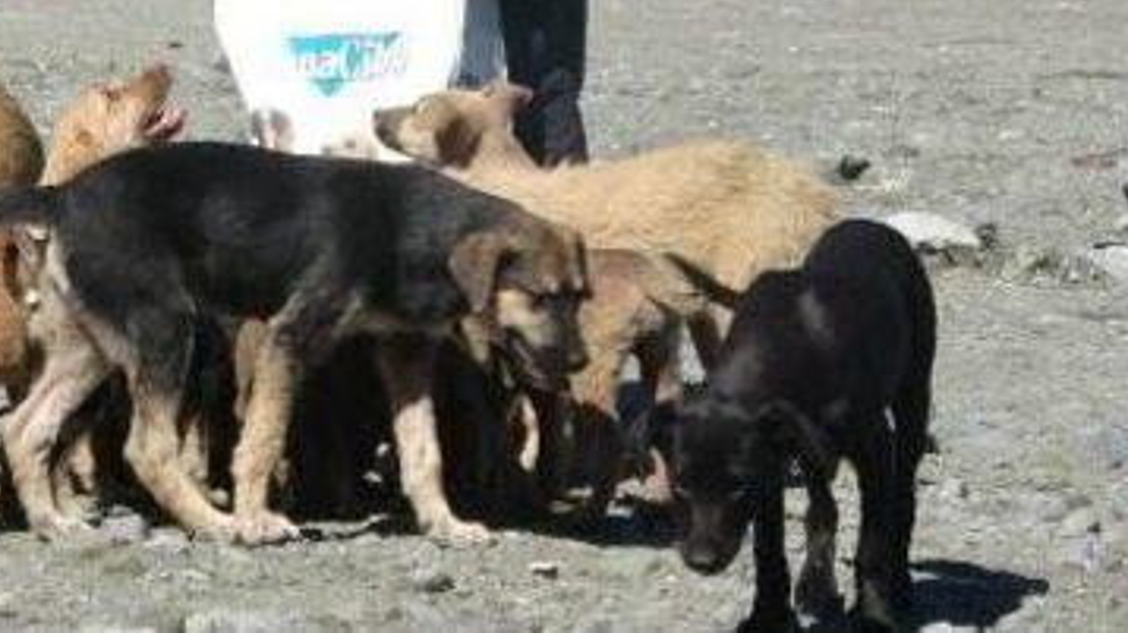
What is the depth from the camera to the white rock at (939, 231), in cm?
1097.7
